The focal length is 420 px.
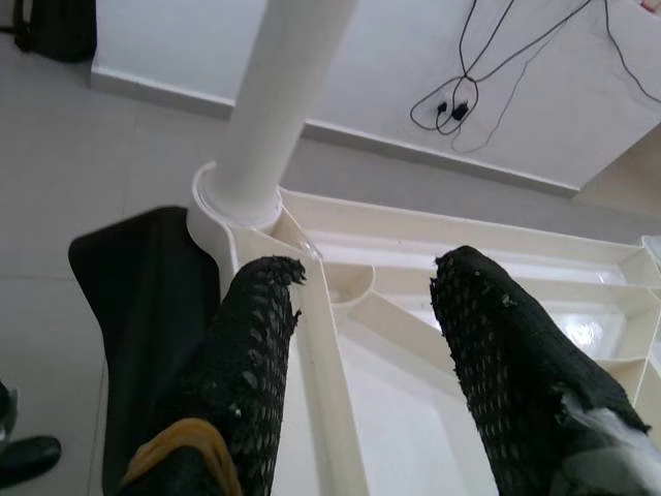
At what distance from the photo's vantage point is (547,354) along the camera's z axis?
0.061 m

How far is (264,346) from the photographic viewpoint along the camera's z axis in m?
0.069

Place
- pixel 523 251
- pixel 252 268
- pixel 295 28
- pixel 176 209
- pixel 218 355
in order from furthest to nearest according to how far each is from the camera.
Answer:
pixel 523 251
pixel 176 209
pixel 295 28
pixel 252 268
pixel 218 355

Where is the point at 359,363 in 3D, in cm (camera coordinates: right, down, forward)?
(1.6, 6.5, 23.2)

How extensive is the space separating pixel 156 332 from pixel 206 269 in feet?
0.142

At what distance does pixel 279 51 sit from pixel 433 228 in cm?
16.8

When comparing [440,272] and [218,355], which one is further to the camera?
[440,272]

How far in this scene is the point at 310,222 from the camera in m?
0.267

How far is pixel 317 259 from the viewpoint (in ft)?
0.740

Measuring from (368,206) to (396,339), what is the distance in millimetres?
85

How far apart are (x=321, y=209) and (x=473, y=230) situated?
0.127 metres

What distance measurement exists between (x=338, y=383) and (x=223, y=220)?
10.6 centimetres

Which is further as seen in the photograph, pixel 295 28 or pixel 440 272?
pixel 295 28

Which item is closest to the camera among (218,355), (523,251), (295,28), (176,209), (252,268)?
(218,355)

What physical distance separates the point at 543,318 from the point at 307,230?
0.684 ft

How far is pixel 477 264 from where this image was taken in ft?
0.277

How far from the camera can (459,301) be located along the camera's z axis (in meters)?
0.084

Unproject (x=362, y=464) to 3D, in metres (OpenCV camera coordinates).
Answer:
(0.013, 0.095, 0.181)

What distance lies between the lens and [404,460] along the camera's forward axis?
0.204 m

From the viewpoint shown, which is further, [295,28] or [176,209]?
[176,209]

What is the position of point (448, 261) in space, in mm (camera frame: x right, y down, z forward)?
(25, 4, 90)

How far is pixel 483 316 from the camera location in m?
0.074

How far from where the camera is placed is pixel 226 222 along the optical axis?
0.751 ft
